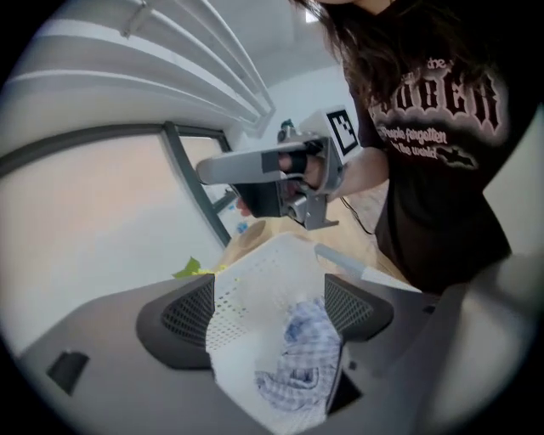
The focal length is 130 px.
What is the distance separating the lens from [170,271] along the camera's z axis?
67.5 cm

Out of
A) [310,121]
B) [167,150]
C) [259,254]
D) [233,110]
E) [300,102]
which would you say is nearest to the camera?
[310,121]

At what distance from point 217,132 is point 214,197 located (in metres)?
0.936

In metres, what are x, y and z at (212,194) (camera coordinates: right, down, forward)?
(-0.608, -0.218, 1.225)

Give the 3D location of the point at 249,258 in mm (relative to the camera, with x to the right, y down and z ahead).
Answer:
(-43, 80, 228)

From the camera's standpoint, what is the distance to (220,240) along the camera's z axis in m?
1.202

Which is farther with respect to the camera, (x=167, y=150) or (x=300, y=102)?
(x=300, y=102)

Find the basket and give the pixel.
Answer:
(254, 297)

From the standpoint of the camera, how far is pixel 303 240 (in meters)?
0.223

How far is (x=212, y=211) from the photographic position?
1.113 meters

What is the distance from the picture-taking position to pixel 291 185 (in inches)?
7.10

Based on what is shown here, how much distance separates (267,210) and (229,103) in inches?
75.42

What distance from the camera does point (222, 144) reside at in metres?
1.582

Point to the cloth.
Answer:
[302,358]

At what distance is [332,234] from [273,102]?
2.580 meters

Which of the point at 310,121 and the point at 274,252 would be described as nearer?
the point at 310,121

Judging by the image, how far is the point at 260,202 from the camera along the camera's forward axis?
0.577 ft

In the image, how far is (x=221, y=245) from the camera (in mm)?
1209

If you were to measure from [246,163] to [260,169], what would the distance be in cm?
1.5
